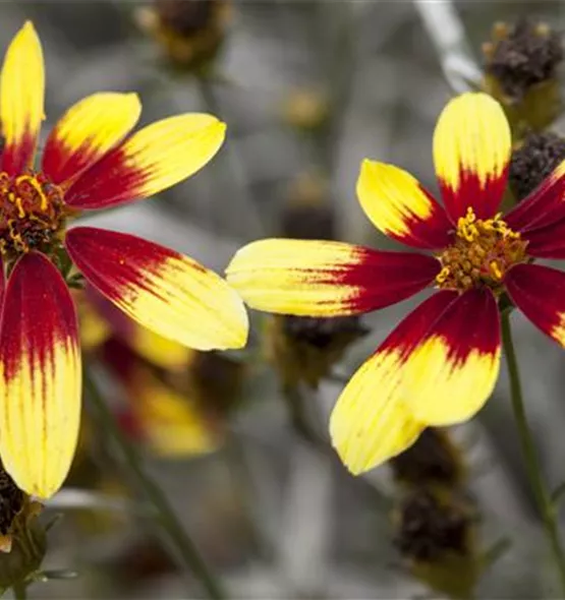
The yellow disc floret at (x=479, y=253) sits one hundred ninety-nine millimetres from the camera.
From where the picture was taken, point (x=361, y=455) is about one hundred eighty-six millimetres away.
The camera sees the yellow and red striped petal at (x=326, y=276) at a depth of one hundred ninety-six millimetres.
The distance between the lens and point (x=520, y=259) is two hundred millimetres.
Seen from the camera, point (x=20, y=403) lies at a depth of one hundred ninety-one millimetres.
From the yellow disc floret at (x=479, y=253) to the yellow and red striped petal at (x=326, y=276) it is fifteen millimetres.
The distance between the camera and point (x=203, y=3) comes out to two hundred sixty-six millimetres.
